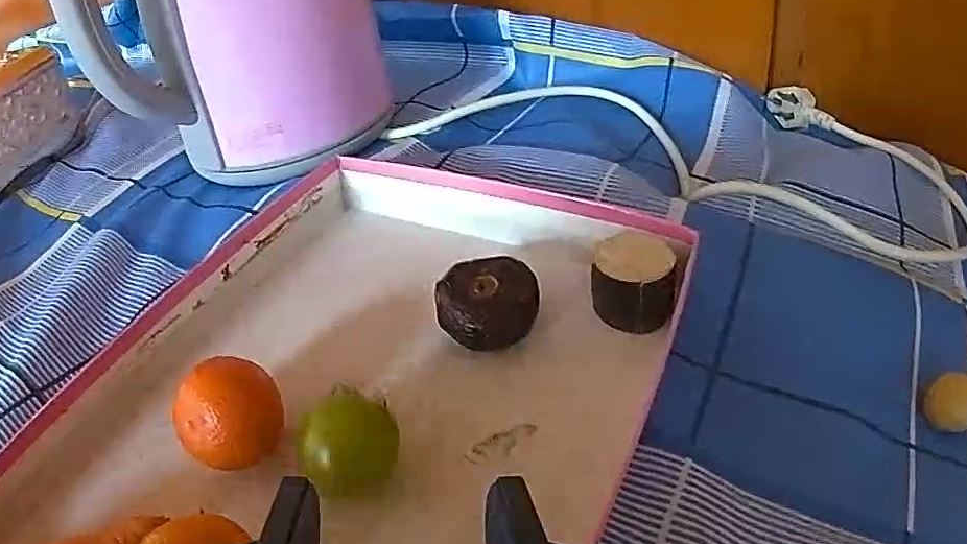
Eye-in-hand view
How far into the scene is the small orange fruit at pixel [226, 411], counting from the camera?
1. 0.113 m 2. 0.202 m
2

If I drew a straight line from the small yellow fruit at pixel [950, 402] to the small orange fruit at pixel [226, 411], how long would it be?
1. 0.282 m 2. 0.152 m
1

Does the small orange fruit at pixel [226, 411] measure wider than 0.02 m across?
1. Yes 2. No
1

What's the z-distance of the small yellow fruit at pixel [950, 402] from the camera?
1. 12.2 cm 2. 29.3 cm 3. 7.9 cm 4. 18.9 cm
4

